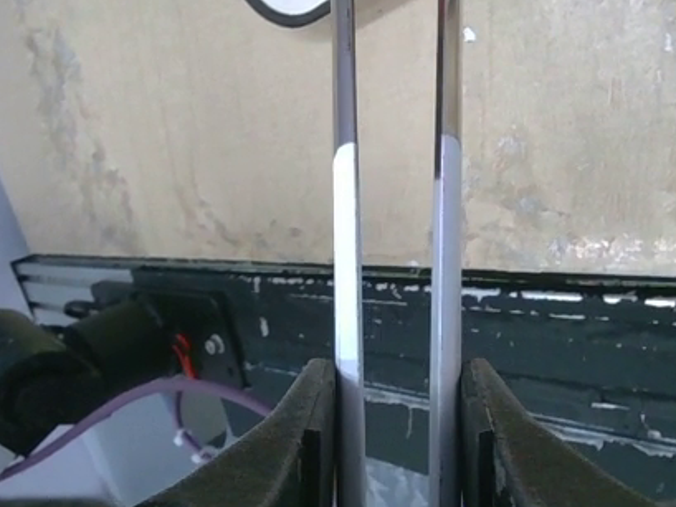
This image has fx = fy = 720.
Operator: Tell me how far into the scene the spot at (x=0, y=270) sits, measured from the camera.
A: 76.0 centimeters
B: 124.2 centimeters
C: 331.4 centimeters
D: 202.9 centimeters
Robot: A
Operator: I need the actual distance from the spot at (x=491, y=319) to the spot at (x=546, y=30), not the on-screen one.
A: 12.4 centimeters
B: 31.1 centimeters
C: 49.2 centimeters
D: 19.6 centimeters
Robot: A
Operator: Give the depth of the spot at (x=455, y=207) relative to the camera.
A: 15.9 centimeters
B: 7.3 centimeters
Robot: A
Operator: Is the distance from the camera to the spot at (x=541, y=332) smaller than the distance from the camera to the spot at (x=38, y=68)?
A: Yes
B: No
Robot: A
